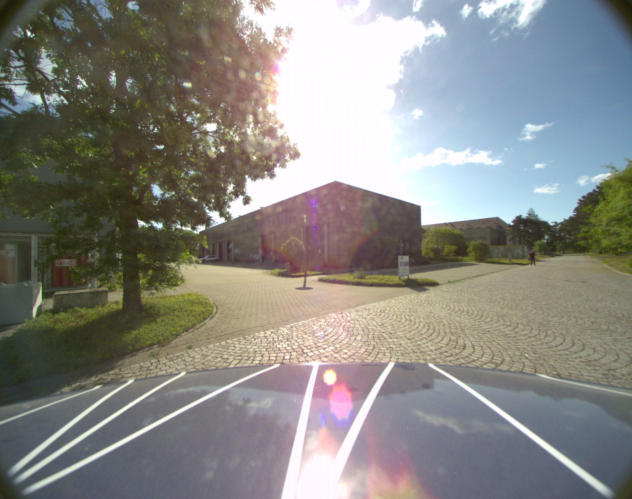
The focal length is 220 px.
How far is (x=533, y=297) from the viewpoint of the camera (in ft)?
26.2

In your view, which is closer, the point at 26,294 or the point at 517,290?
the point at 26,294

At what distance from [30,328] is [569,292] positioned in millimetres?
16598

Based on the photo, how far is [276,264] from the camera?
101ft

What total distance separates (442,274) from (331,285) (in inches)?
374

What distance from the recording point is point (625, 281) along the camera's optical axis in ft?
38.6

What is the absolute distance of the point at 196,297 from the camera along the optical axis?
7525mm

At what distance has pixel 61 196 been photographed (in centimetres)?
538

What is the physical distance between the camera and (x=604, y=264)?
23592 millimetres

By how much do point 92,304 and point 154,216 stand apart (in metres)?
3.54

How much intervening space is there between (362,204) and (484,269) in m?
15.8

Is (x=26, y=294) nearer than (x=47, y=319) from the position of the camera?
Yes

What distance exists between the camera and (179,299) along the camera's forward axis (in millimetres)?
7719

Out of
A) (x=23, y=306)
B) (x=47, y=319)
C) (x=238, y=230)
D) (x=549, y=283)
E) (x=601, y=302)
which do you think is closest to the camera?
(x=23, y=306)

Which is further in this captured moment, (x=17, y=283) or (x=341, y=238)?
(x=341, y=238)

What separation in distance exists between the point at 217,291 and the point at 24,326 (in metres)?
5.13

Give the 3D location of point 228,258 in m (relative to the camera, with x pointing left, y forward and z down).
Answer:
(22.51, 56.08, 1.60)

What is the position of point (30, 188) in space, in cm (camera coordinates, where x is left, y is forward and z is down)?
(699, 541, -154)

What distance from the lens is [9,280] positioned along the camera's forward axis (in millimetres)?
7568

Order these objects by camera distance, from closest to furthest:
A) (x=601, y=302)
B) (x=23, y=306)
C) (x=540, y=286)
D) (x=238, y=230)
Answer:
(x=23, y=306)
(x=601, y=302)
(x=540, y=286)
(x=238, y=230)

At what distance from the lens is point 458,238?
4538 cm

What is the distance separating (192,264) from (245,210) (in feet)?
8.65

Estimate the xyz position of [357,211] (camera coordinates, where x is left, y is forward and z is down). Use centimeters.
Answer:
(-536, 2958, -539)
